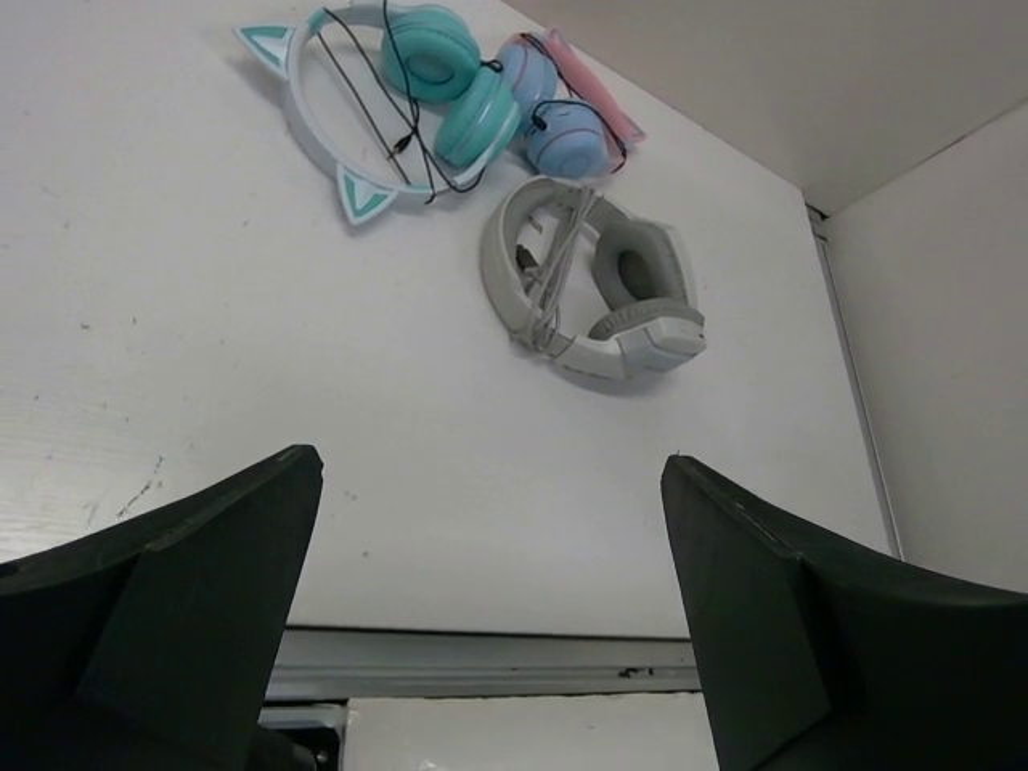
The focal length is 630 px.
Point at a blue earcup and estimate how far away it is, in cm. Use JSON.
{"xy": [434, 40], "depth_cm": 53.4}
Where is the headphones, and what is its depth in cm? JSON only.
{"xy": [651, 330], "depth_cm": 53.5}
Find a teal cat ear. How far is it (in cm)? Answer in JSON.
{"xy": [362, 196], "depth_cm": 49.6}
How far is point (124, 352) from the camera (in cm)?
37.9
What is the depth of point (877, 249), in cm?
100.9
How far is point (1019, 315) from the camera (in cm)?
81.7
